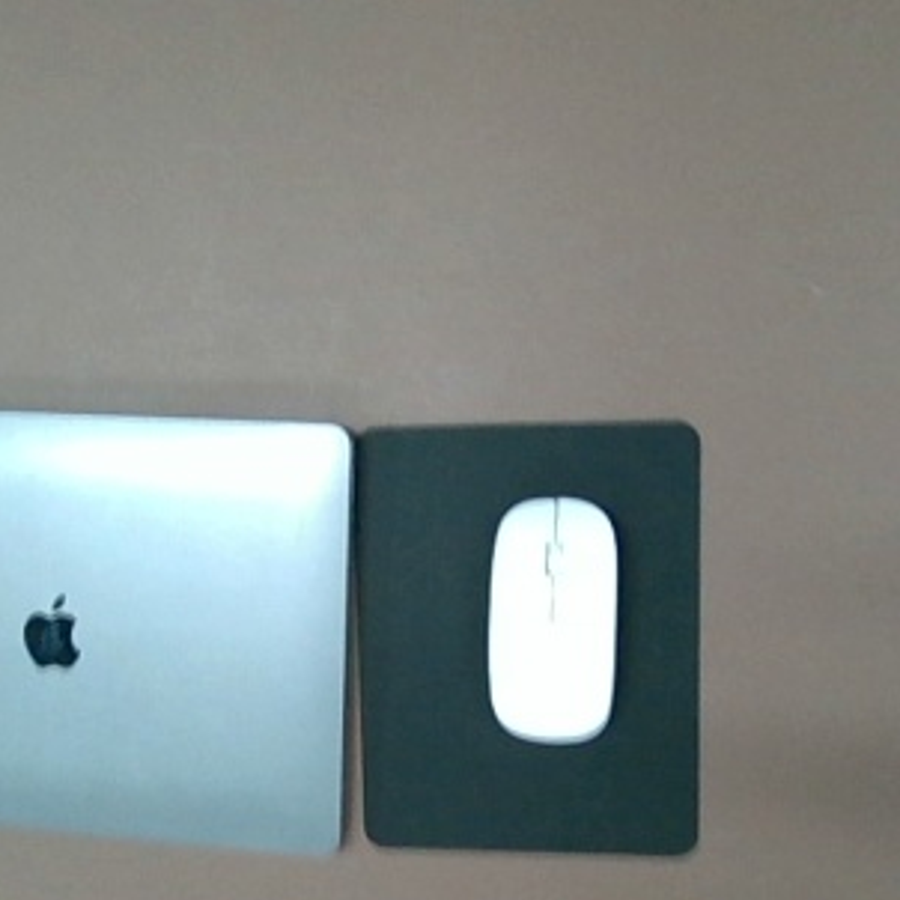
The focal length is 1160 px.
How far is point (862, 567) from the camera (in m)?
0.531
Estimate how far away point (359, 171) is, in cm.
54.0
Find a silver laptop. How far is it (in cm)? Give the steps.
Pixel: (61, 621)
Endpoints: (50, 827), (65, 416)
Apparent size = √((65 − 50)² + (827 − 416)²) = 411 px
Real size ≈ 20.8 cm
Depth = focal length × real size ÷ apparent size = 1160 × 20.8 ÷ 411 = 58.7 cm
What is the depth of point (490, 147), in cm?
53.1
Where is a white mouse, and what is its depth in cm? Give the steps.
Pixel: (555, 552)
Endpoints: (552, 499), (552, 743)
Apparent size = 743 − 499 = 244 px
Real size ≈ 11.4 cm
Depth = focal length × real size ÷ apparent size = 1160 × 11.4 ÷ 244 = 54.2 cm
